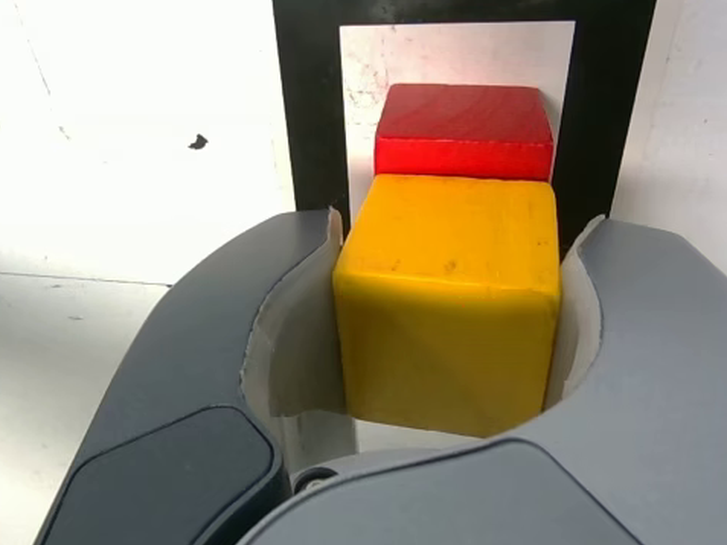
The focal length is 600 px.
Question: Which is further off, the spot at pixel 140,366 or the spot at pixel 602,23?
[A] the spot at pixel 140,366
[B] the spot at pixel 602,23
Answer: [B] the spot at pixel 602,23

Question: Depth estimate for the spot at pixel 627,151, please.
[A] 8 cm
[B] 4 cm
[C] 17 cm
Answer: [C] 17 cm

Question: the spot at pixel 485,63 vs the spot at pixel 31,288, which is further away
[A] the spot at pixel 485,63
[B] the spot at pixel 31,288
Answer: [B] the spot at pixel 31,288

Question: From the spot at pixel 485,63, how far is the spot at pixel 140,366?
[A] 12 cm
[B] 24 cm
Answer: [A] 12 cm

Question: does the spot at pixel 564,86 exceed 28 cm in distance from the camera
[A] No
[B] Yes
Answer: [A] No

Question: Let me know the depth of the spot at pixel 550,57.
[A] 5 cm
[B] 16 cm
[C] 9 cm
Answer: [B] 16 cm

